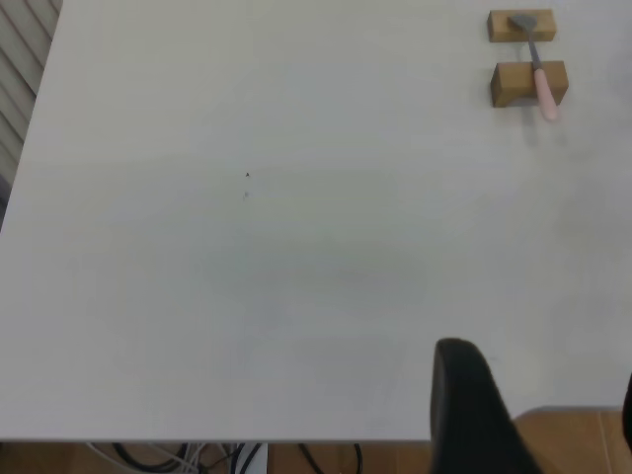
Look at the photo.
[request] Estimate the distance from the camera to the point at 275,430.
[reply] 0.463 metres.
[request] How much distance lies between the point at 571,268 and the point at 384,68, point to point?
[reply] 0.262 metres.
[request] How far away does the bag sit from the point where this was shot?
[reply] The camera can't see the bag from here.
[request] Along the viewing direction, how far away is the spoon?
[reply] 0.547 metres.
